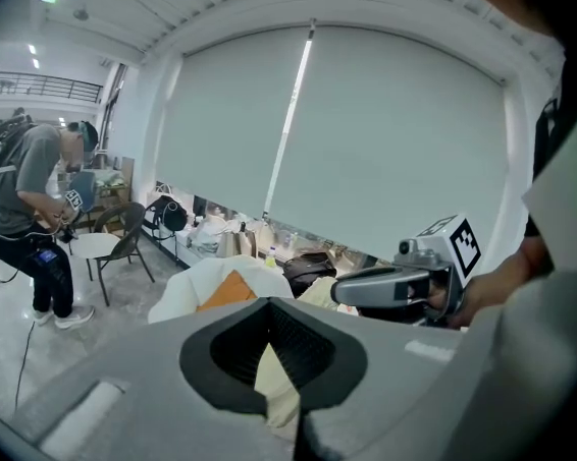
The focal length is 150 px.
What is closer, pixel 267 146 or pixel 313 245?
pixel 267 146

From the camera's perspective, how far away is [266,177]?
1.108 metres

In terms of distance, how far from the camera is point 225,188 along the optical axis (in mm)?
1236

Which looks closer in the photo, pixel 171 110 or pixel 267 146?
pixel 267 146

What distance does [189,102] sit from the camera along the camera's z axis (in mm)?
1190

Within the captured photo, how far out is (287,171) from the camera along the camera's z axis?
1052mm

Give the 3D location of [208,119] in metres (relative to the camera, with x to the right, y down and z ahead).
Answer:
(-0.757, -1.083, 1.159)

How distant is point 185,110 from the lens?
1225mm

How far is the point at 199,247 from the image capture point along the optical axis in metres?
1.115

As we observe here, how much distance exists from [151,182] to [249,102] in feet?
5.634

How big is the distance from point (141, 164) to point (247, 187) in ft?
5.370

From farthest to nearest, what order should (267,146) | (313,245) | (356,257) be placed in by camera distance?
(313,245), (356,257), (267,146)

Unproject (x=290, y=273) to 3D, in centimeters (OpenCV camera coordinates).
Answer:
(1.3, 30.0, 106.0)

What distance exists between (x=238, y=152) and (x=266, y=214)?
0.580m

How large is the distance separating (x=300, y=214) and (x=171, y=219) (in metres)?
1.220

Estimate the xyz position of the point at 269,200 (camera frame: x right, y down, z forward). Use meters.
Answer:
(-0.141, -0.224, 1.138)

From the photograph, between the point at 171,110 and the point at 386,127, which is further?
the point at 171,110

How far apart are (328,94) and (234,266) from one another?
4.425ft

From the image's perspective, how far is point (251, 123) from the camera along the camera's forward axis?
105.4 cm

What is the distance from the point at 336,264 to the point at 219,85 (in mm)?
2053

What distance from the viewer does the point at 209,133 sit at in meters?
1.186

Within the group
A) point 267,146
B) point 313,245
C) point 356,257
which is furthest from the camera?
point 313,245

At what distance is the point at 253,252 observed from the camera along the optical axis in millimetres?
1201
